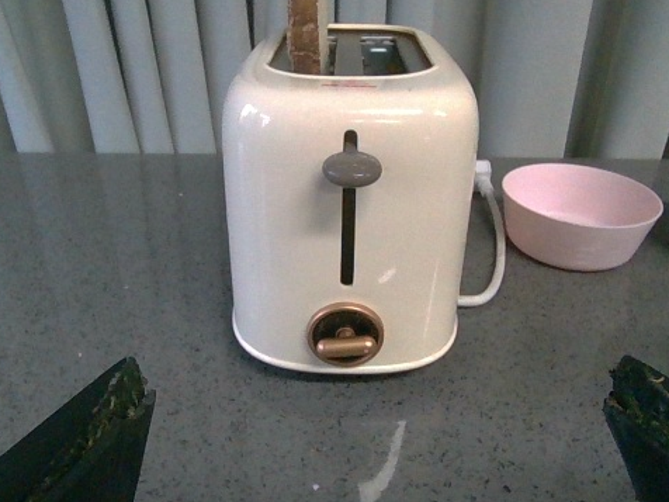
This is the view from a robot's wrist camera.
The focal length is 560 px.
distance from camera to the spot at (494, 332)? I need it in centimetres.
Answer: 35.6
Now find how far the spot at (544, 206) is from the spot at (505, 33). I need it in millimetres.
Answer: 199
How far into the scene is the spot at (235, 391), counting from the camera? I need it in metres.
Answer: 0.306
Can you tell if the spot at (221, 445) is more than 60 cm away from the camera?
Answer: No
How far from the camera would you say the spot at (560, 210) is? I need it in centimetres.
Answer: 49.3
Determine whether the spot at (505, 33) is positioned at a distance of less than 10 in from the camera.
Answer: No
